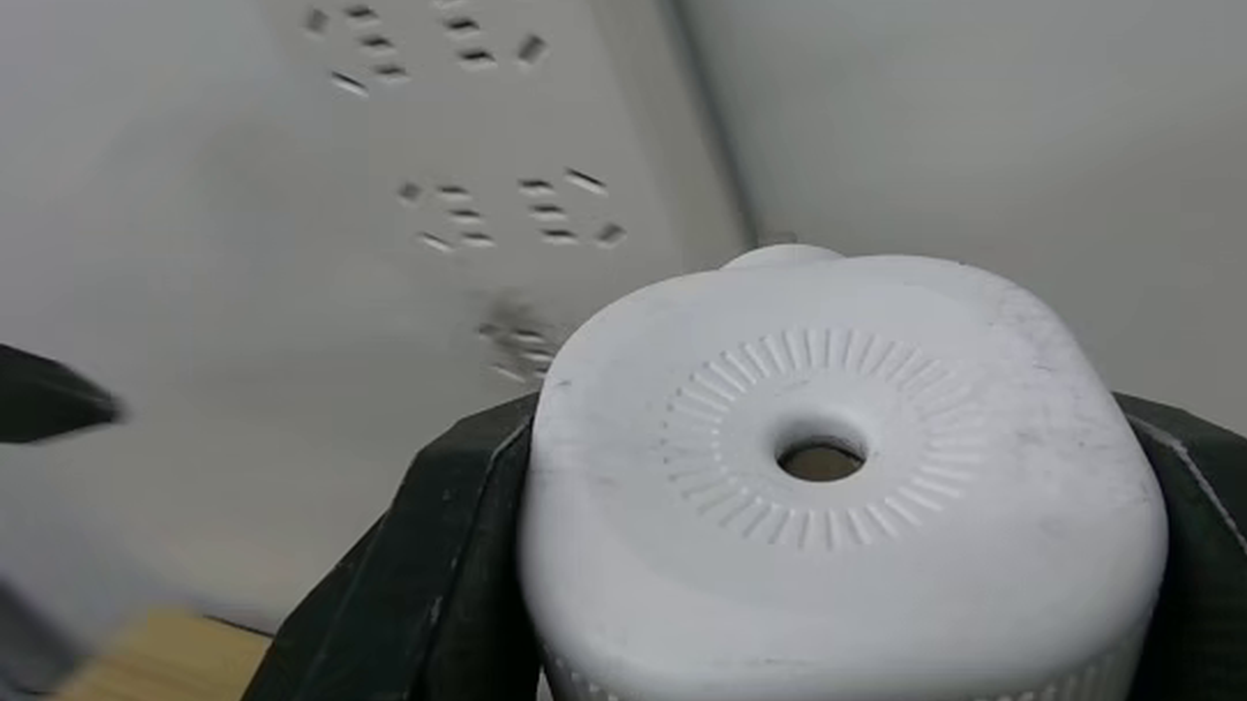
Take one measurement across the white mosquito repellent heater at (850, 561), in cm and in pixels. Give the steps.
True size ≈ 5.1 cm
Edge pixels: (522, 561), (1162, 561)
Size in the image = 1162 − 522 = 640 px
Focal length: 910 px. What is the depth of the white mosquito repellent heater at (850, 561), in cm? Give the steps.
Distance from the camera = focal length × true size ÷ size in the image = 910 × 5.1 ÷ 640 = 7.3 cm
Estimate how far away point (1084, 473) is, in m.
0.07
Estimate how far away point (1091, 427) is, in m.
0.08
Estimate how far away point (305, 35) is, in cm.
20.6
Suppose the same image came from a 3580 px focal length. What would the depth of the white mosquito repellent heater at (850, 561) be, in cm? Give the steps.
Distance from the camera = focal length × true size ÷ size in the image = 3580 × 5.1 ÷ 640 = 28.5 cm
